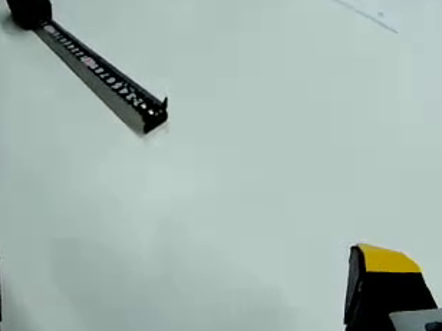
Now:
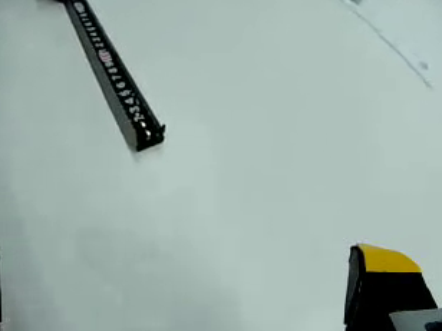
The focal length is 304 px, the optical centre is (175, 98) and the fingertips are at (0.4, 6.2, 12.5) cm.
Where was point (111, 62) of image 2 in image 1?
[95, 64]
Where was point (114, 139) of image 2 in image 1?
[115, 127]
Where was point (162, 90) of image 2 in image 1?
[151, 78]
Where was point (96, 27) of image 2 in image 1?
[72, 41]
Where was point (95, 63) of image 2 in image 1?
[79, 70]
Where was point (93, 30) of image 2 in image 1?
[70, 43]
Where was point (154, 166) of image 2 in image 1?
[161, 143]
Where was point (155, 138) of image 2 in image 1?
[160, 115]
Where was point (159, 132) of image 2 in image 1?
[162, 108]
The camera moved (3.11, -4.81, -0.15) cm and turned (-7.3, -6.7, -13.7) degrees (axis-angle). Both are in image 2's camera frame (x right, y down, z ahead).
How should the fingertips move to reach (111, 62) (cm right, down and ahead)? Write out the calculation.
In image 1: (95, 64)
Lens distortion: small
With the camera's turn undone = (95, 64) rotated by (7.3, 6.7, 13.7) degrees = (145, 11)
Shift in y = 11 - 62 = -51 px
Pixels from centre = 11 - 98 = -87 px
Depth = (focal length * move down - pixels from centre * move ahead) / shift = (304 * (-4.81) - (-87) * (-0.15)) / (-51) = (-1462.24 - 13.05) / (-51) = -1475.29 / (-51) = 28.9 cm
Right of the camera ≈ -6.2 cm
Down from the camera ≈ -3.5 cm
From the fingertips = (right, down, depth) - fingertips = (-6.2, -3.5, 28.9) - (0.4, 6.2, 12.5) = (-6.6, -9.7, 16.4) cm
Between the fingers? no
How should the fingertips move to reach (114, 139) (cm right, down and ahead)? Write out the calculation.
In image 1: (115, 127)
Lens distortion: small
With the camera's turn undone = (115, 127) rotated by (7.3, 6.7, 13.7) degrees = (151, 78)
Shift in y = 78 - 139 = -61 px
Pixels from centre = 78 - 98 = -20 px
Depth = (focal length * move down - pixels from centre * move ahead) / shift = (304 * (-4.81) - (-20) * (-0.15)) / (-61) = (-1462.24 - 3) / (-61) = -1465.24 / (-61) = 24.0 cm
Right of the camera = (x - centre x) * depth / focal length = (114 - 175) * 24.0 / 304 = -4.8 cm
Down from the camera = (y - centre y) * depth / focal length = (139 - 98) * 24.0 / 304 = 3.2 cm
From the fingertips = (right, down, depth) - fingertips = (-4.8, 3.2, 24.0) - (0.4, 6.2, 12.5) = (-5.2, -3.0, 11.5) cm
Between the fingers? no
